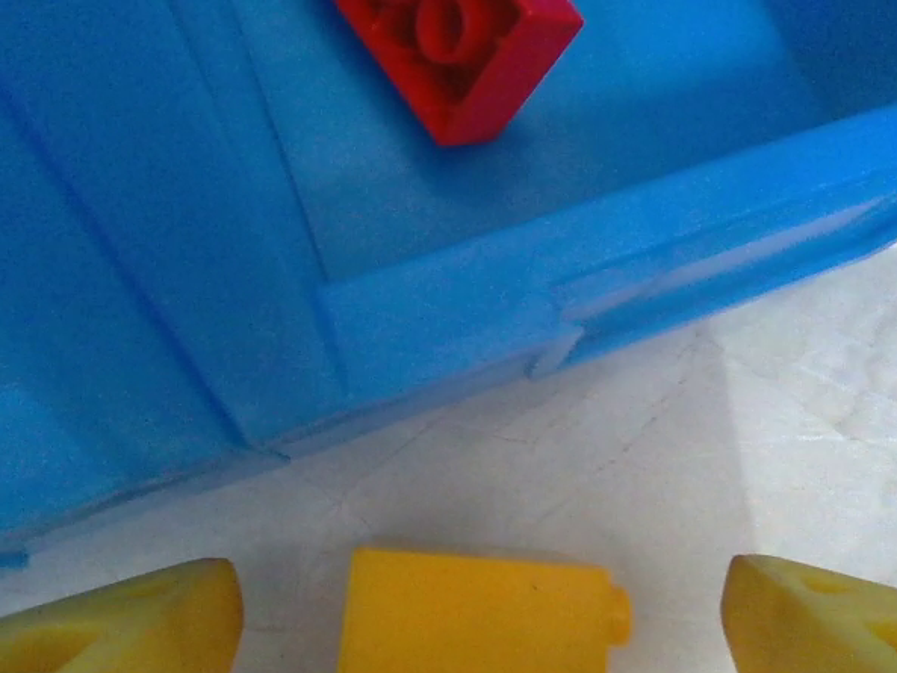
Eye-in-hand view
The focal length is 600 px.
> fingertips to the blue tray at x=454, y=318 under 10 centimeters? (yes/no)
Yes
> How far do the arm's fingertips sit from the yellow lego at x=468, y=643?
~1.0 centimeters
